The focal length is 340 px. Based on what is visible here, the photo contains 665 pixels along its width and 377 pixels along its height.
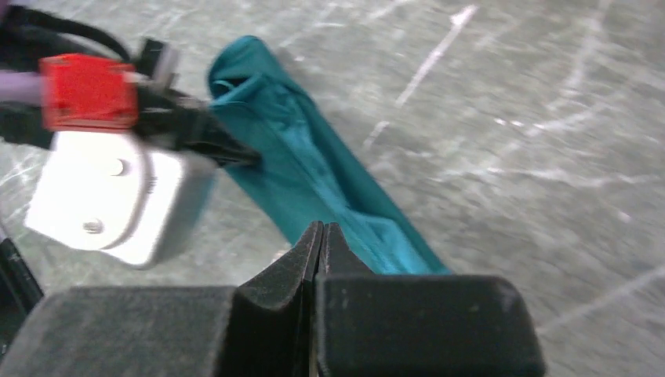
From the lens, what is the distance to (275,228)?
0.882 ft

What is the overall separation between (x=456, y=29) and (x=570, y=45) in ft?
0.261

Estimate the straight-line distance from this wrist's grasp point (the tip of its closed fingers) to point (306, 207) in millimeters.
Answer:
110

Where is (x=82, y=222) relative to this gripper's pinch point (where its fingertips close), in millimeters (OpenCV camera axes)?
(-75, -7, -44)

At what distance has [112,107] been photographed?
0.323 ft

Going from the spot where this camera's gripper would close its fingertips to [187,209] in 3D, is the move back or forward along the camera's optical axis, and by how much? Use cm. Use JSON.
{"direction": "back", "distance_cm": 3.0}

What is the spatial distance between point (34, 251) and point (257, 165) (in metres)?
0.265

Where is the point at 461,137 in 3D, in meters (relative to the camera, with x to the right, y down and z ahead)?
(0.088, -0.035, 0.243)

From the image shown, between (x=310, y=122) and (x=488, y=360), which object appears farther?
(x=310, y=122)

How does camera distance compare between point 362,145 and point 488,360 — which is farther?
point 362,145

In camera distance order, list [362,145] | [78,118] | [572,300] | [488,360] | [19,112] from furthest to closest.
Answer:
[362,145]
[572,300]
[19,112]
[78,118]
[488,360]

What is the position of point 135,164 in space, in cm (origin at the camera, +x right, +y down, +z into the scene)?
(-6.2, -0.7, 10.3)

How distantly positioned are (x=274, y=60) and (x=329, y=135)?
3.02 inches

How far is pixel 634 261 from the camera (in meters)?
0.197

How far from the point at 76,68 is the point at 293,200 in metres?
0.180

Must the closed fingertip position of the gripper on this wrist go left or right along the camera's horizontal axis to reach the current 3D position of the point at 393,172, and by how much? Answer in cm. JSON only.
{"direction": "right", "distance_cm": 4.6}

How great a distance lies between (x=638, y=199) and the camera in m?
0.204

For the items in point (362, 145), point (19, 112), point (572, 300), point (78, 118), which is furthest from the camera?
point (362, 145)

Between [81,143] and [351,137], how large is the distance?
0.188 metres

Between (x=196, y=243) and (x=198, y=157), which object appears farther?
(x=196, y=243)

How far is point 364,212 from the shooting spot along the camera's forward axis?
9.51 inches

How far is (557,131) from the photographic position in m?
0.226

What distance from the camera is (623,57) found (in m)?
0.224

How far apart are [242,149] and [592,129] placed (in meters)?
0.237

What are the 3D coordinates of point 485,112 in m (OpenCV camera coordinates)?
(0.105, -0.053, 0.242)

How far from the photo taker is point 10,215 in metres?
0.362

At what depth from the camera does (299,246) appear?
111 mm
